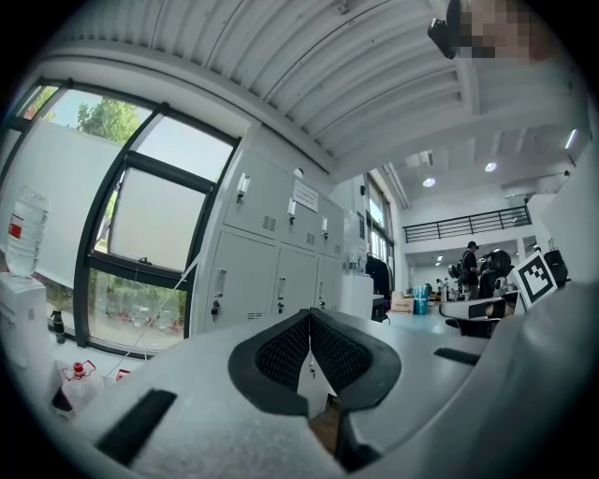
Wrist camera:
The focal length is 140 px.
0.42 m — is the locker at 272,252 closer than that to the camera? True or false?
False.
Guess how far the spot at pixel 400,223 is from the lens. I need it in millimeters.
5227 mm.
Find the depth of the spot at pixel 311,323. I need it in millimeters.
98 mm.
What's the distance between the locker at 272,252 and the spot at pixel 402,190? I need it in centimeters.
631.9 cm.
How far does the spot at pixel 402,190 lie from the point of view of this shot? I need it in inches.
192.3 in.
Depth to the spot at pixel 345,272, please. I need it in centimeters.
113.5 cm.
